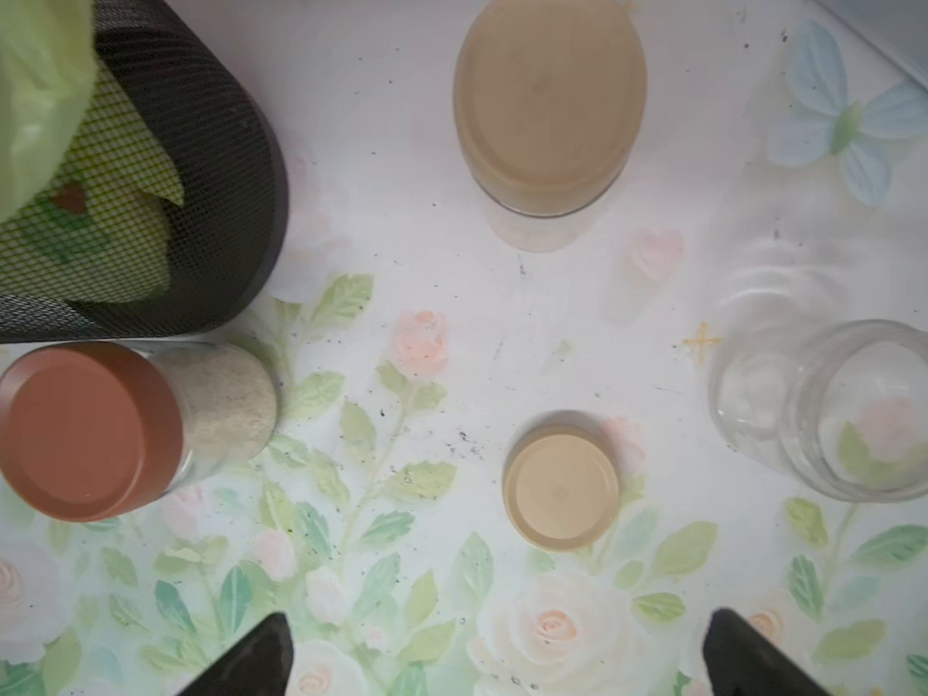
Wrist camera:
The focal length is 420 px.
claw tip to the beige-lidded jar near 549,108 distance: 18.4 centimeters
range to the reddish-brown lid near 86,432 from gripper tips: 22.4 centimeters
